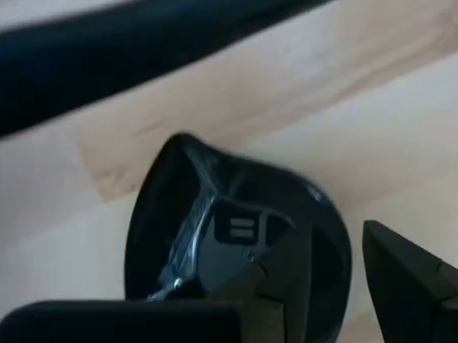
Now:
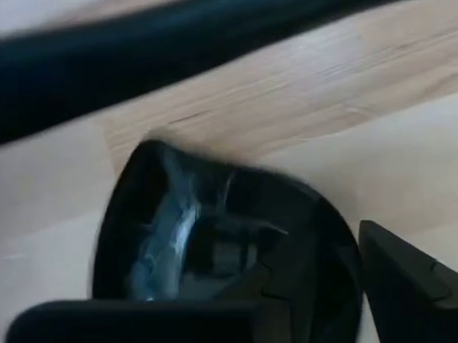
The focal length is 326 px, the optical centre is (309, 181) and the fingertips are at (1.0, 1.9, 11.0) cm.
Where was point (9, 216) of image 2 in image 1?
[6, 224]
